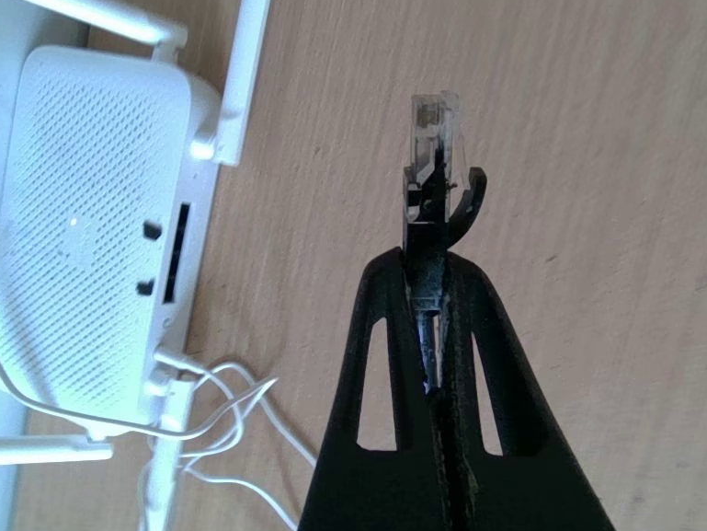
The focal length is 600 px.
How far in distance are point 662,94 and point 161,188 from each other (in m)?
0.233

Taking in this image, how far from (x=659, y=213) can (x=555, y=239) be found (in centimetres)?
4.2

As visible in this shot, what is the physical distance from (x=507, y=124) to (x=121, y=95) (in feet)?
0.641

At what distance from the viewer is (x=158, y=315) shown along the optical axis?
30.9 centimetres

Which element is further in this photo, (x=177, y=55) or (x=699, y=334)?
(x=177, y=55)

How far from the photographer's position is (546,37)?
25.9 centimetres

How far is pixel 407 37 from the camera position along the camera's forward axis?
0.283 meters

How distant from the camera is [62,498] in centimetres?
36.1

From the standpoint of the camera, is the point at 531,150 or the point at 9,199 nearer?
the point at 531,150

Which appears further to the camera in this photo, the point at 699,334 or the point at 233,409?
the point at 233,409

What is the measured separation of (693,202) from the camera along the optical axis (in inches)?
9.28

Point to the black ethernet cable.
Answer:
(433, 189)

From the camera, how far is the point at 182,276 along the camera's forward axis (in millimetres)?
317

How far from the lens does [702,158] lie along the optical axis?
0.235m

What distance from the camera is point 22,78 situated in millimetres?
329

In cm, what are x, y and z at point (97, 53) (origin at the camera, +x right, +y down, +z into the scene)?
(-13.4, -11.1, 32.3)

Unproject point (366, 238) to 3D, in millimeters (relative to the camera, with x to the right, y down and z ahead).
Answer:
(6, -13, 290)
